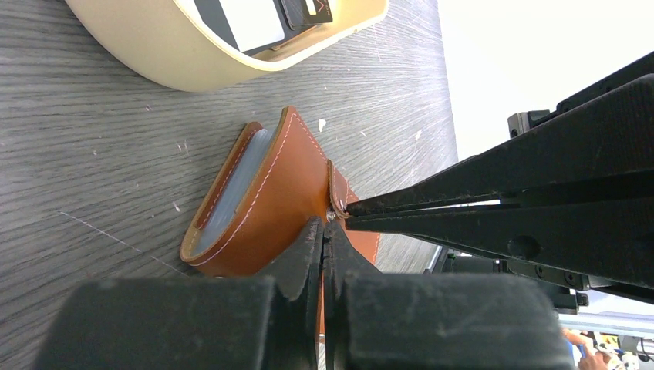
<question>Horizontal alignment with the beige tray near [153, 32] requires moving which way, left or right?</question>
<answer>left</answer>
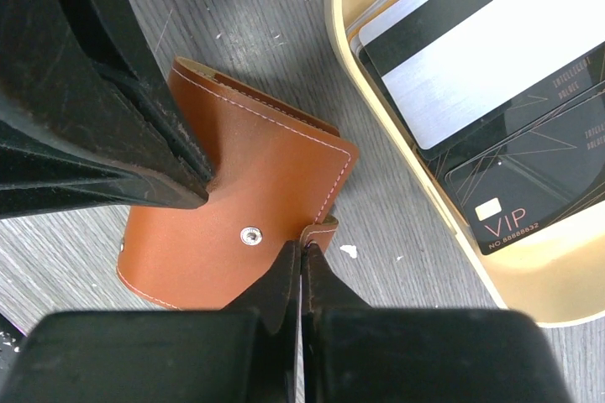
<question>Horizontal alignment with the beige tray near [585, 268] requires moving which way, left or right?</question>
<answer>right</answer>
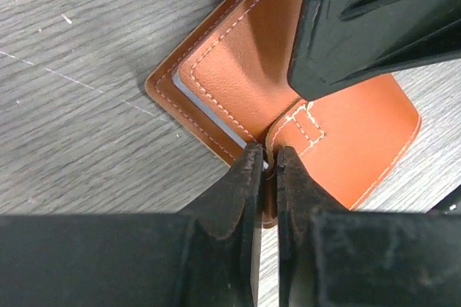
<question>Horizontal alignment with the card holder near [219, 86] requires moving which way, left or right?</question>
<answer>left</answer>
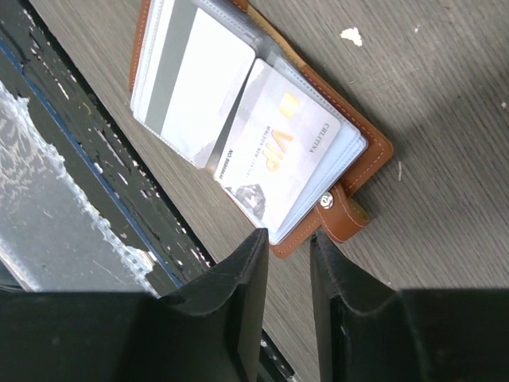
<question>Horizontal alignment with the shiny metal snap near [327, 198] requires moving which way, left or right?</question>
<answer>right</answer>
